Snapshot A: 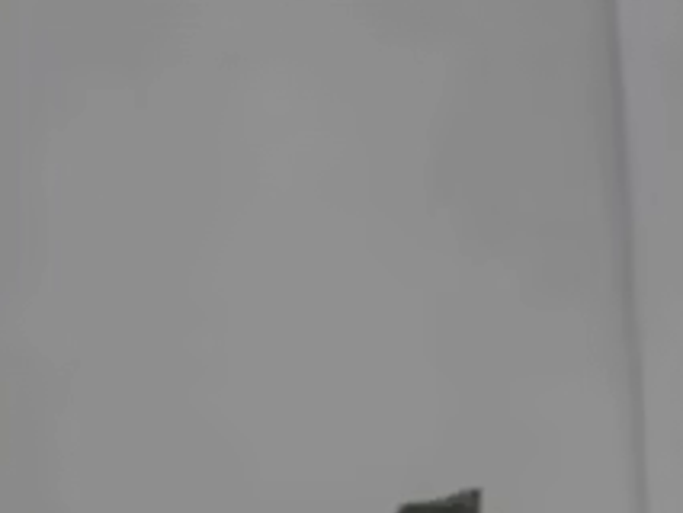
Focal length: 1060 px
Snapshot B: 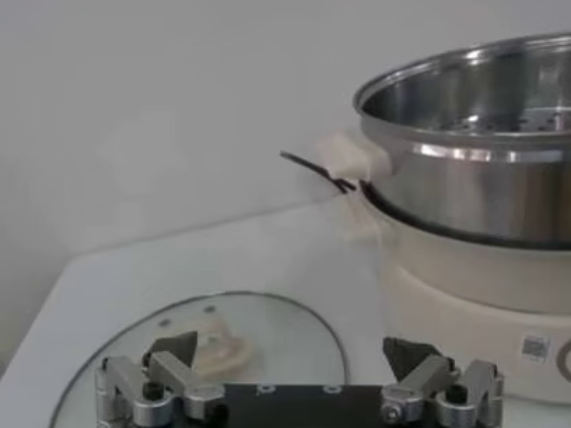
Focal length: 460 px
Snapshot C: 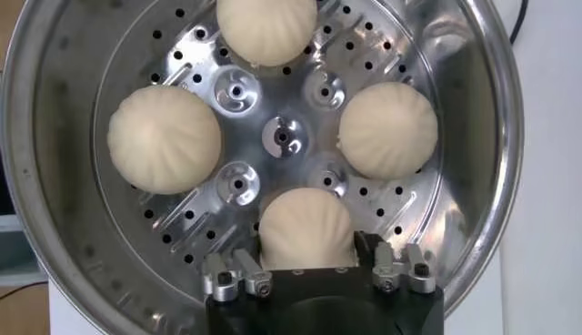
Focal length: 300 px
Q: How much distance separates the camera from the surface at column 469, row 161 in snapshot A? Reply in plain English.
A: From the lens, the surface at column 469, row 161 in snapshot A is about 19 in away.
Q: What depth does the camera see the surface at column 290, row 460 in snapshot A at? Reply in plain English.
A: The camera sees the surface at column 290, row 460 in snapshot A at a depth of 20 in.
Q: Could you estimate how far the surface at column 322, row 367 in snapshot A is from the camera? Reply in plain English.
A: The estimated depth of the surface at column 322, row 367 in snapshot A from the camera is 20 in.
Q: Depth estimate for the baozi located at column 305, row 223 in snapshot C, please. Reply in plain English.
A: The scene depth at the baozi located at column 305, row 223 in snapshot C is 9 in.
